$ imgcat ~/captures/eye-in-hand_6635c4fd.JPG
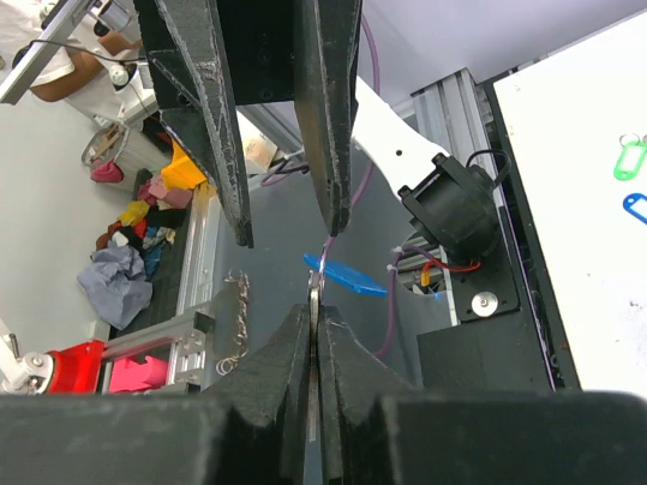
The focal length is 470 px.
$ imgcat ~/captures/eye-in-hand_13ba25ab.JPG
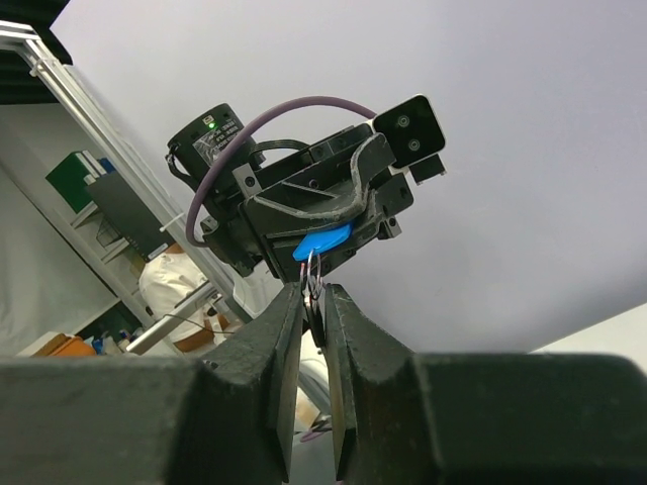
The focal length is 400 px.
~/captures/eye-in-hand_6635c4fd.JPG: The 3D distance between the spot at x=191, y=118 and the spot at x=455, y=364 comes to 44.1 centimetres.
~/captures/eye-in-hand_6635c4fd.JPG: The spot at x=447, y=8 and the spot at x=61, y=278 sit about 226.2 centimetres from each other.
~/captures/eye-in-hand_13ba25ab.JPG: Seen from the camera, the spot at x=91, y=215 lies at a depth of 281.4 centimetres.
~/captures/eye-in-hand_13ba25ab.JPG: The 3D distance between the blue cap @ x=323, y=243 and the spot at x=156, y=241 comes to 79.9 centimetres.
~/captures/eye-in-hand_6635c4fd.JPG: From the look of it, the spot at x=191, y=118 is 16.9 centimetres from the camera.
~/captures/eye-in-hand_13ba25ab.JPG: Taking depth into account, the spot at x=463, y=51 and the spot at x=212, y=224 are 44.5 centimetres apart.
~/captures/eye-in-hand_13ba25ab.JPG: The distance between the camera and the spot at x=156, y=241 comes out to 87.5 centimetres.
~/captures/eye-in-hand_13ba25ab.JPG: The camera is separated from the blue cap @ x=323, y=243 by 16.5 centimetres.
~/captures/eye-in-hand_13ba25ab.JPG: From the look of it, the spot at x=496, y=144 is 60.3 centimetres from the camera.
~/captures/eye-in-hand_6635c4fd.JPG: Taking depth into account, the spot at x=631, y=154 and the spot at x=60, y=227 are 251.8 centimetres apart.
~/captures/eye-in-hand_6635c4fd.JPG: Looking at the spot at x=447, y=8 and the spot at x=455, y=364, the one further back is the spot at x=447, y=8.
